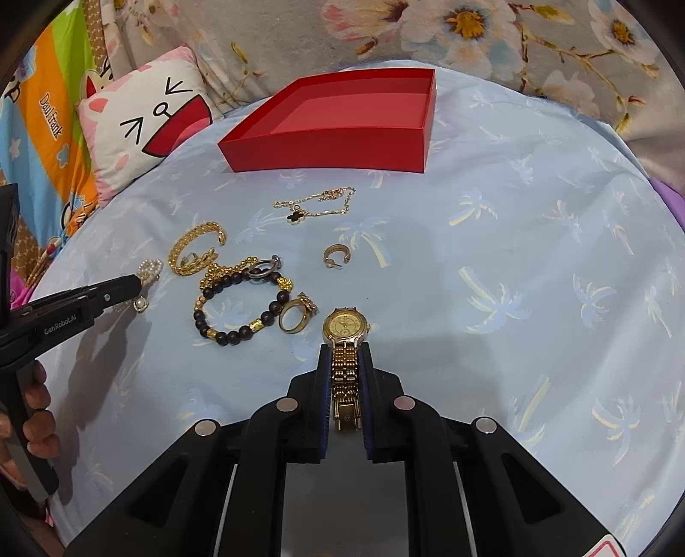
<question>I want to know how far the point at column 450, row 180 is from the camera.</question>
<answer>roughly 0.214 metres</answer>
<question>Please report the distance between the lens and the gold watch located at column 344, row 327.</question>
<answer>roughly 0.135 metres</answer>
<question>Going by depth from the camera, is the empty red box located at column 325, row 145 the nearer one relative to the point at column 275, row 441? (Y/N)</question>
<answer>N</answer>
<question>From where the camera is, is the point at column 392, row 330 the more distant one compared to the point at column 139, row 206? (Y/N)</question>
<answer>N</answer>
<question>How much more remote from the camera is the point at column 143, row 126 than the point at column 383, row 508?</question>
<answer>roughly 0.295 metres</answer>
